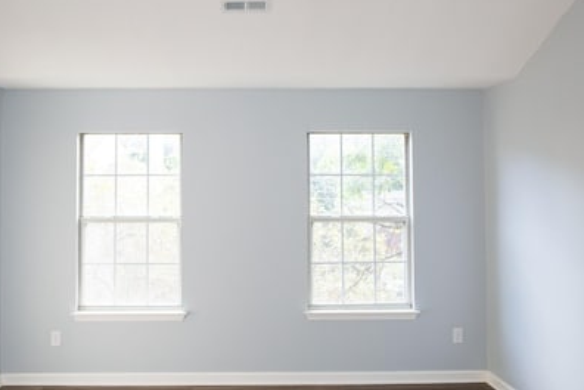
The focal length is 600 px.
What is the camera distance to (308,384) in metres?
4.79

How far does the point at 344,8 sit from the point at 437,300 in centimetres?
249

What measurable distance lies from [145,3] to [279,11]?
0.81 meters

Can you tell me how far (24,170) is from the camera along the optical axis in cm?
461

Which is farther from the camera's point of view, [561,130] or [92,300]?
[92,300]

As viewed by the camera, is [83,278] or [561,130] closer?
[561,130]

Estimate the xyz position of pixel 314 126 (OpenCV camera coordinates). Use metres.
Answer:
(0.18, -0.55, 4.83)

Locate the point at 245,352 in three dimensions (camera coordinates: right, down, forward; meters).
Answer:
(-0.37, 1.23, 4.78)

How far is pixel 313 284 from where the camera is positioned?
490 centimetres

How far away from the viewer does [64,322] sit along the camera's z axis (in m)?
4.66

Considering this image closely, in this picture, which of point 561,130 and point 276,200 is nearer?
point 561,130

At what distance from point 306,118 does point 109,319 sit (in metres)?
2.21

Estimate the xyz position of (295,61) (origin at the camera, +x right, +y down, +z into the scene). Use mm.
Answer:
(23, -940, 4204)

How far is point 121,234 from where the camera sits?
4762 millimetres

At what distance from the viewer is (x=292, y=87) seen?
15.6 ft

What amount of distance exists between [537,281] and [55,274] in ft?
11.6

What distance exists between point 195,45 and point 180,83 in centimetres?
66

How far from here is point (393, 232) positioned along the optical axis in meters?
4.96

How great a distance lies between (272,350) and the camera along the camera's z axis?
4.79 metres

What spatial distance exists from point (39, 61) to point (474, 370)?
404 centimetres

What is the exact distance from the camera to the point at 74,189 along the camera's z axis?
183 inches
